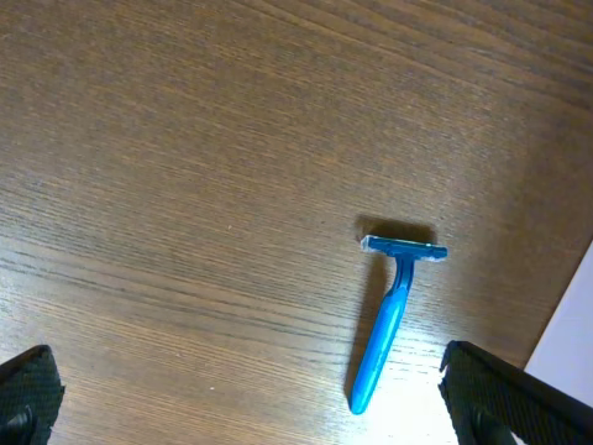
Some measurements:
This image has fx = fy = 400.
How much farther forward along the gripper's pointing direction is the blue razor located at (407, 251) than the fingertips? 0.107 m.
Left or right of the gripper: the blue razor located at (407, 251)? Right.
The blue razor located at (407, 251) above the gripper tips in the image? Yes.
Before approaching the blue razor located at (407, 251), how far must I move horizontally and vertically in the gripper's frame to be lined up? Right by 0.078 m / down by 0.030 m.
